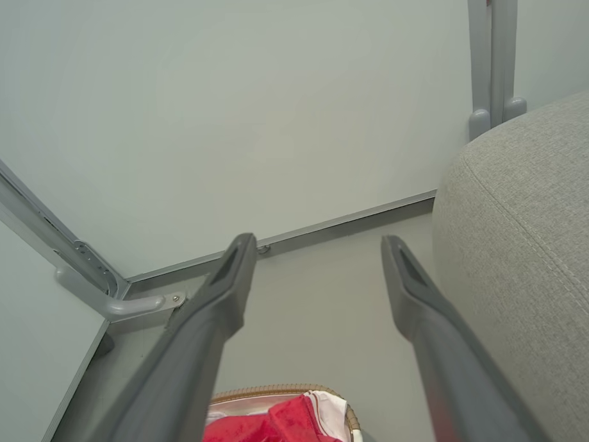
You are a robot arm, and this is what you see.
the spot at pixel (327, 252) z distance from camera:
78 cm
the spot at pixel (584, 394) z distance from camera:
18 cm
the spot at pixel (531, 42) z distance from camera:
51 cm
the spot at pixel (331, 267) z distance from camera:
74 cm
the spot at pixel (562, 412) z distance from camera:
19 cm
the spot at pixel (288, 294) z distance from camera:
72 cm
